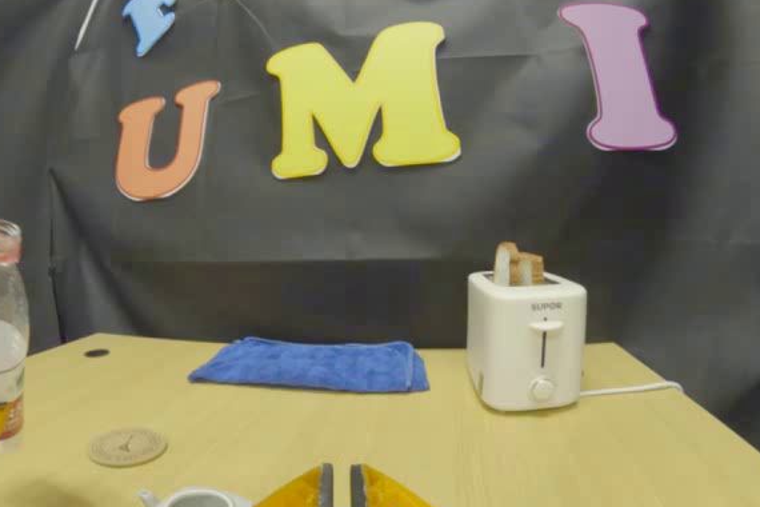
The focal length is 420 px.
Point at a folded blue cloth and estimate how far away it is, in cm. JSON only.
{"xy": [312, 363], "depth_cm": 63.8}
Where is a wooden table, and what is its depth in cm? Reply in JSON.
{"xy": [559, 486], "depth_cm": 29.5}
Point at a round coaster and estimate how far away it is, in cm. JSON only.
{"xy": [128, 447], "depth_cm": 38.9}
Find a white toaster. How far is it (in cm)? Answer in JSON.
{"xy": [526, 339], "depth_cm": 43.5}
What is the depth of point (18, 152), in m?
0.91
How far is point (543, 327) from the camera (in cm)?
42.1
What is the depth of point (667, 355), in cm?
56.0
